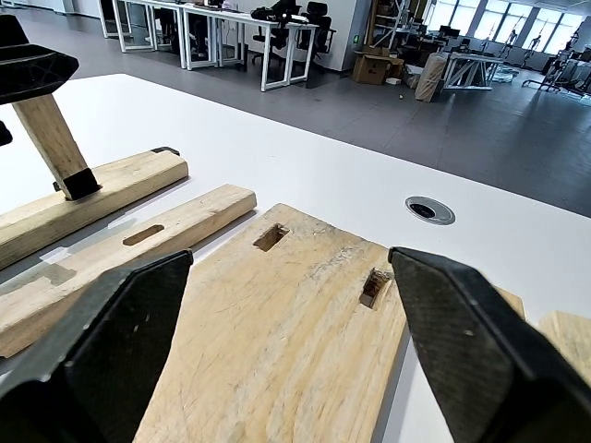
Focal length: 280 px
The direct distance between the surface at (256, 275) and the short crossbar at pixel (52, 138) works out to 18.1 cm.
In this photo, of the surface at (286, 330) and the short crossbar at pixel (52, 138), the more distant one is the short crossbar at pixel (52, 138).
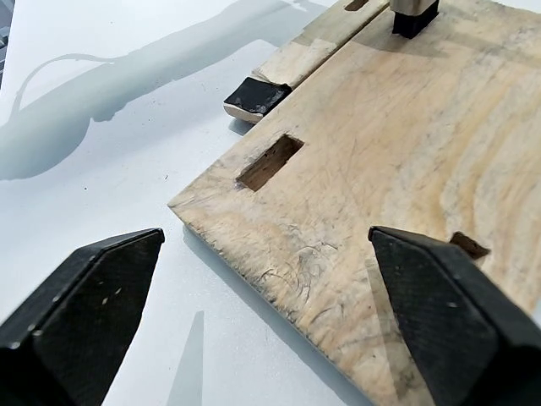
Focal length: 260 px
The direct distance between the surface at (303, 390) and the black cap at pixel (258, 96) works out to 16.6 cm.
In this photo, of the surface at (223, 362) and the black cap at pixel (258, 96), the more distant one is the black cap at pixel (258, 96).
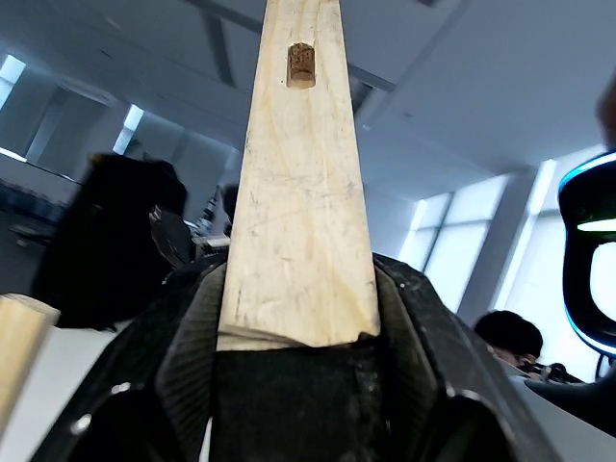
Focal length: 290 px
The direct distance between the loose leg at pixel (303, 192) and the surface at (218, 337) works out to 4.8 cm.
In this photo, of the surface at (248, 170) and the surface at (218, 337), the more distant one is the surface at (248, 170).
